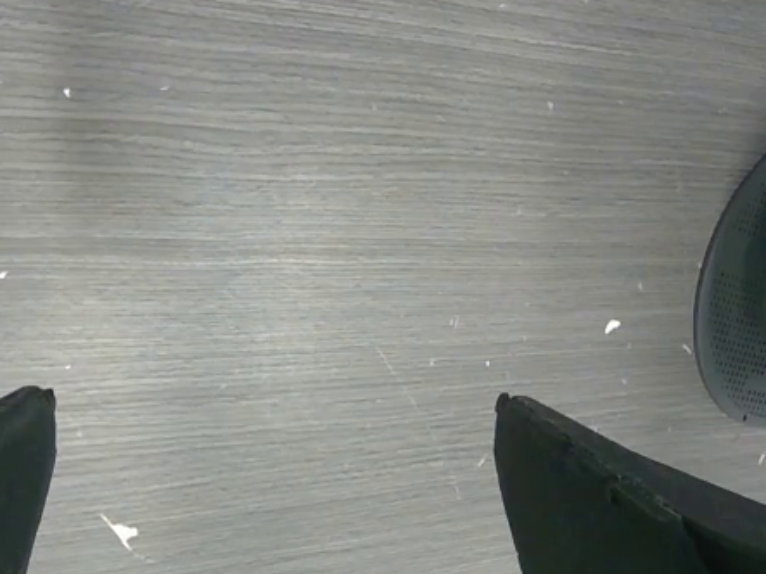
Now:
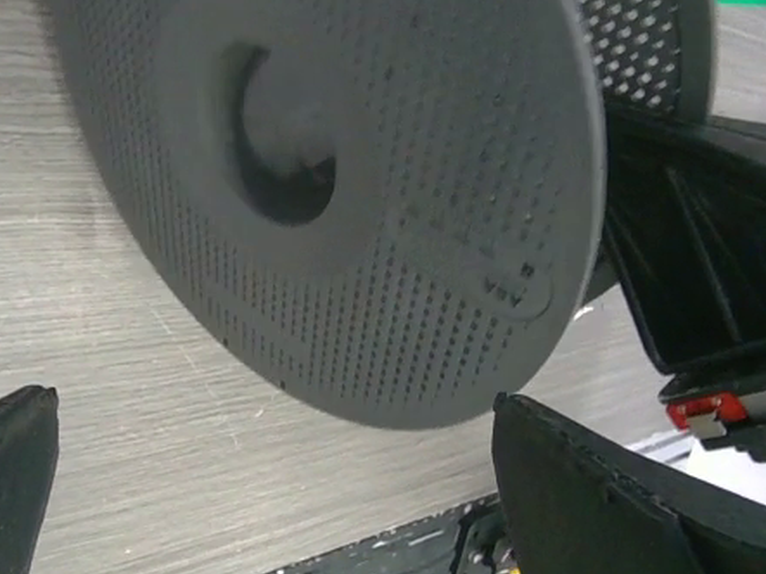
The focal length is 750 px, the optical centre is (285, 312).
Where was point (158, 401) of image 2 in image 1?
[381, 442]
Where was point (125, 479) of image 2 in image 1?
[348, 518]
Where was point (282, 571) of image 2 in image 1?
out of view
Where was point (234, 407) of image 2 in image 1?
[456, 453]
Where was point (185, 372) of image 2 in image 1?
[408, 414]
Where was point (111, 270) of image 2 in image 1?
[340, 309]
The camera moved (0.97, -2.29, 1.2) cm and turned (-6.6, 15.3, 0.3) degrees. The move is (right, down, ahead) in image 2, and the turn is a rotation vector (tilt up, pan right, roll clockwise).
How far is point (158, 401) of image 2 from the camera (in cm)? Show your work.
In image 1: (381, 442)
Lens distortion: small
Without the rotation = (381, 442) rotated by (6.6, -15.3, -0.3) degrees = (180, 354)
Disparity in y = 354 - 401 = -47 px
Pixels from centre = 354 - 312 = 42 px
Depth = (focal length * move down - pixels from centre * move ahead) / disparity = (750 * (-2.29) - 42 * 1.2) / (-47) = (-1717.5 - 50.4) / (-47) = -1767.9 / (-47) = 37.6 cm
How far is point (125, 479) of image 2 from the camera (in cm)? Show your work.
In image 1: (348, 518)
Lens distortion: small
Without the rotation = (348, 518) rotated by (6.6, -15.3, -0.3) degrees = (148, 429)
Disparity in y = 429 - 479 = -50 px
Pixels from centre = 429 - 312 = 117 px
Depth = (focal length * move down - pixels from centre * move ahead) / disparity = (750 * (-2.29) - 117 * 1.2) / (-50) = (-1717.5 - 140.4) / (-50) = -1857.9 / (-50) = 37.2 cm
